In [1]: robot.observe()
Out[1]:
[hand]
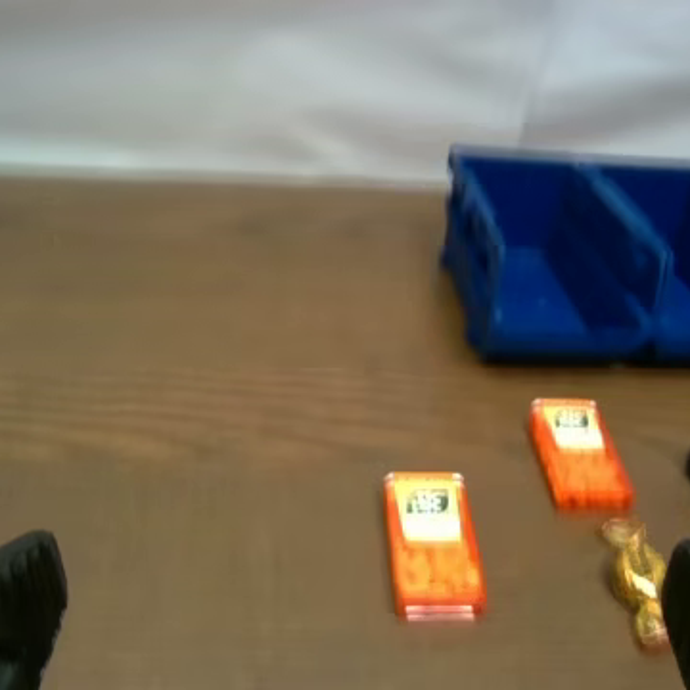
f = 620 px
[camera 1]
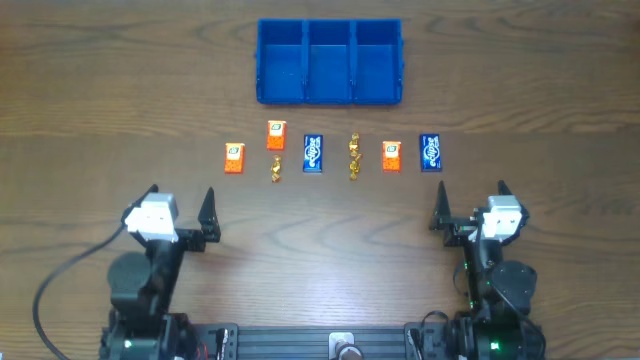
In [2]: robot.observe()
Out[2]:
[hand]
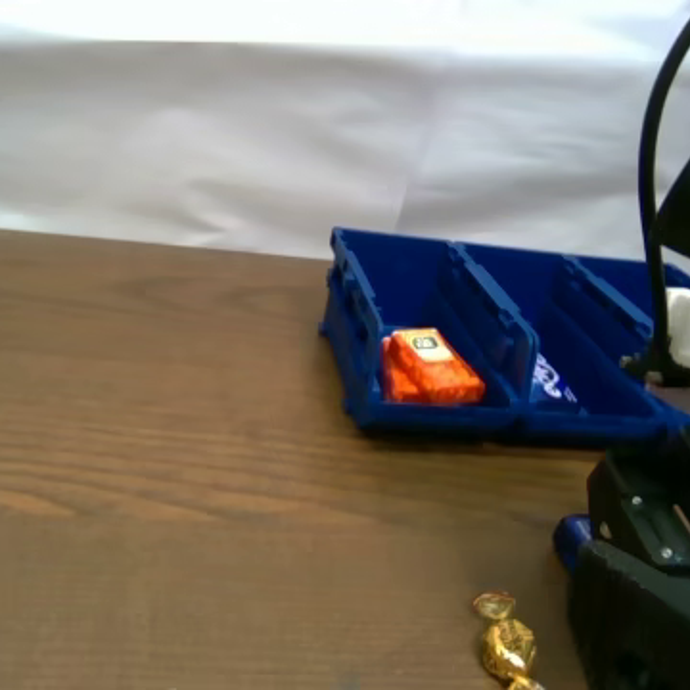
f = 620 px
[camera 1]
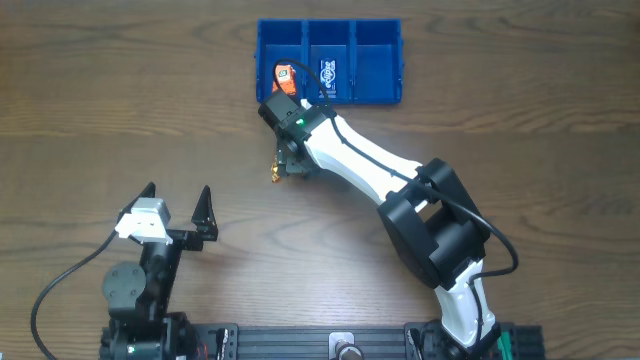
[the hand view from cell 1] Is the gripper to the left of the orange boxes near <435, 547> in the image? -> Yep.
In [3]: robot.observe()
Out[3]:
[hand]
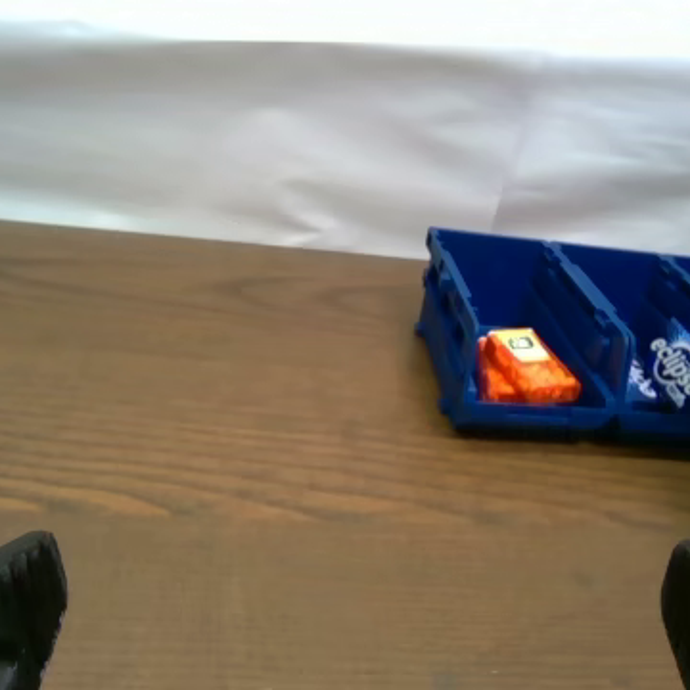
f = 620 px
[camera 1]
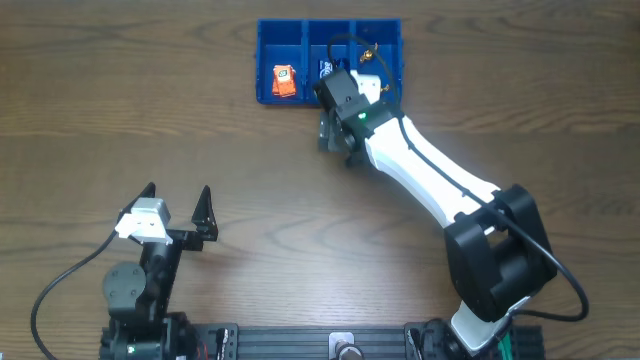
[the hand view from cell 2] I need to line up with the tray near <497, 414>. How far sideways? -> 13.2cm to the right.
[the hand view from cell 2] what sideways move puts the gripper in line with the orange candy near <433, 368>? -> 9.5cm to the right.
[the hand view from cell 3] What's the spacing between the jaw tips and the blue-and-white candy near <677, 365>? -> About 39.1cm.
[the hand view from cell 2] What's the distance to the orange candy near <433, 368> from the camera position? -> About 39.2cm.
